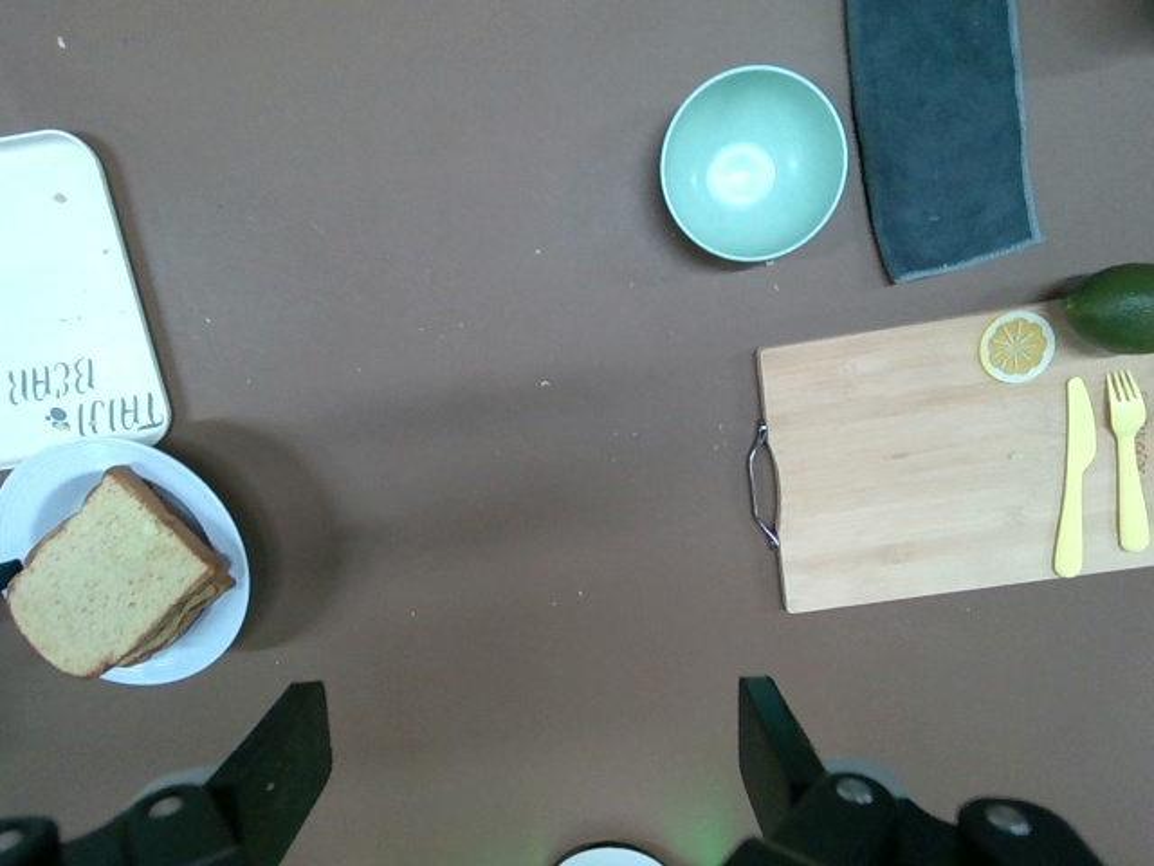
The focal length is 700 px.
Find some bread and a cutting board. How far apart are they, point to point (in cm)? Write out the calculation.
Bread: pixel (118, 581), depth: about 57.9 cm
Cutting board: pixel (924, 468), depth: about 58.4 cm
Offset in the image plane: about 68.3 cm
Depth offset = 58.4 - 57.9 = 0.5 cm
Straight-line distance = sqrt(offset in the image plane^2 + depth offset^2) = sqrt(68.3^2 + 0.5^2) = 68.3 cm
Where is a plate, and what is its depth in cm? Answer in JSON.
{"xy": [45, 488], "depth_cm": 60.8}
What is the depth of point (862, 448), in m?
0.582
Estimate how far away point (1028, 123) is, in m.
0.535
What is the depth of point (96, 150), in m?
0.573
